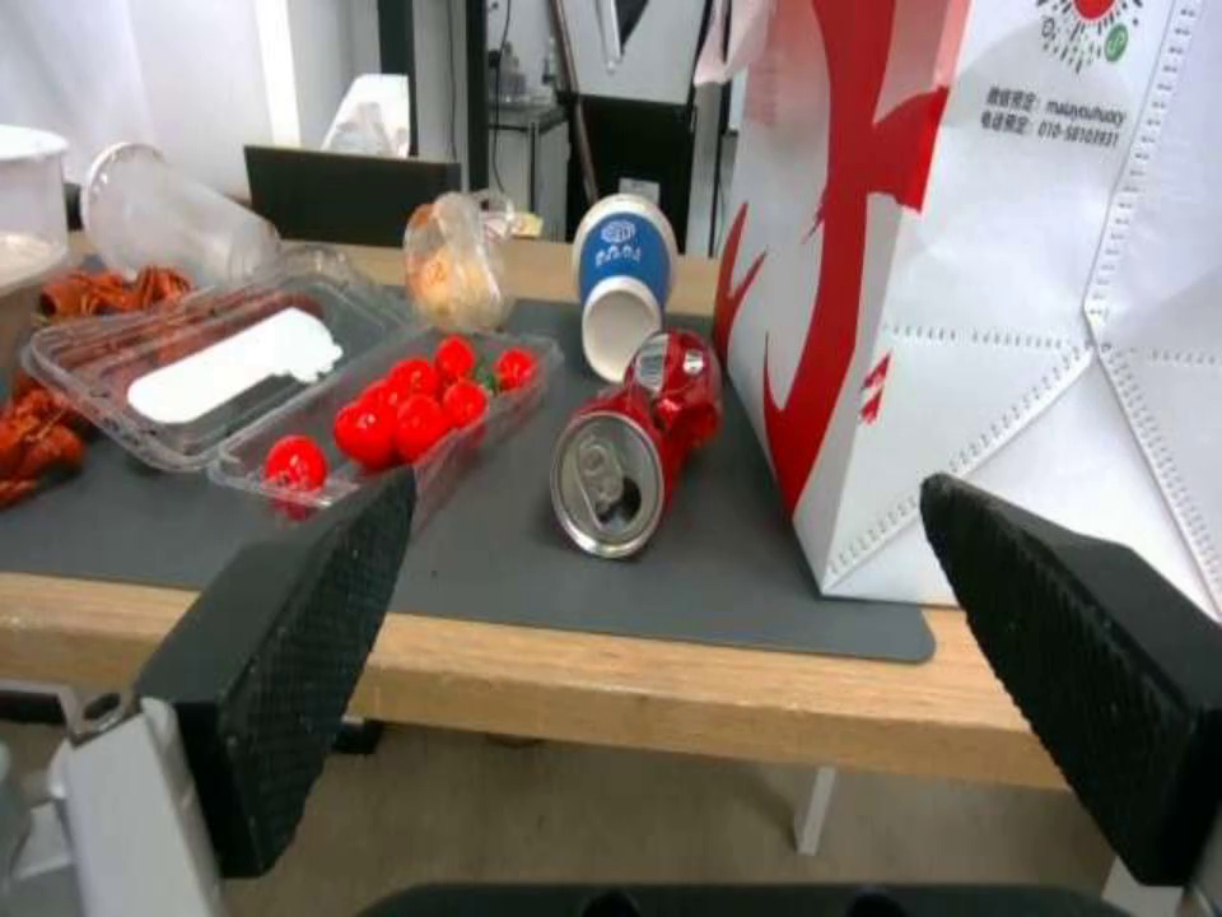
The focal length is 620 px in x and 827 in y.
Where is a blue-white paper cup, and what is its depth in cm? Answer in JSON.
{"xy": [621, 287], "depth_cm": 44.2}
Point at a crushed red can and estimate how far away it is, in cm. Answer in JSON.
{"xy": [633, 438], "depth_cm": 28.1}
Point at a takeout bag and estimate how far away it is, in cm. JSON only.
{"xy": [1007, 256], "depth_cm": 23.0}
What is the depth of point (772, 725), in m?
0.232
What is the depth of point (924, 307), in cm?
23.6
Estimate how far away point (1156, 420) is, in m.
0.250
